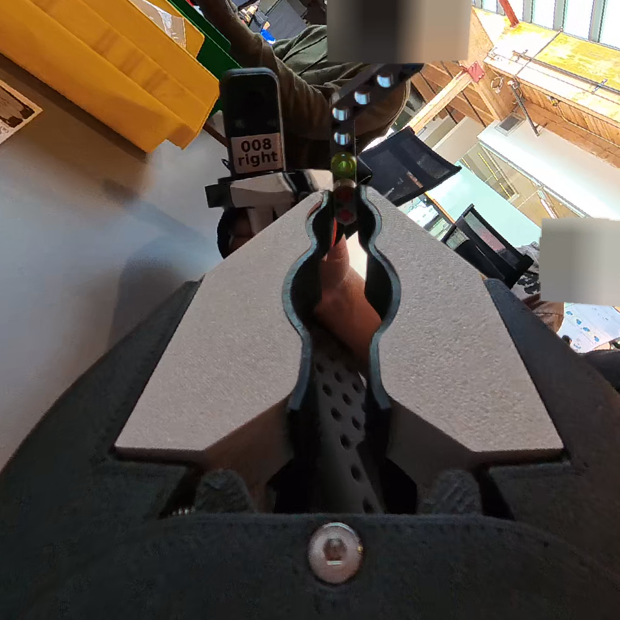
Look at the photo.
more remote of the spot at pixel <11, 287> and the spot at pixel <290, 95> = spot at pixel <290, 95>
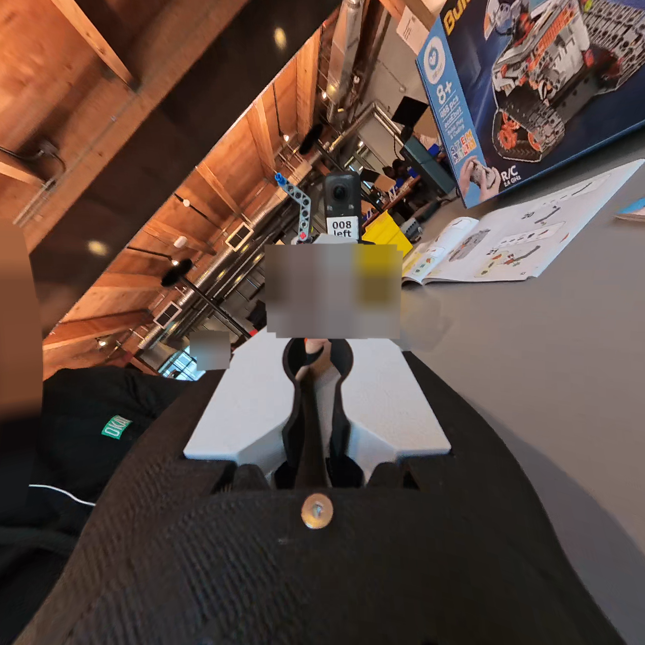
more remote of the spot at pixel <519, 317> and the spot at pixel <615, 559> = spot at pixel <519, 317>
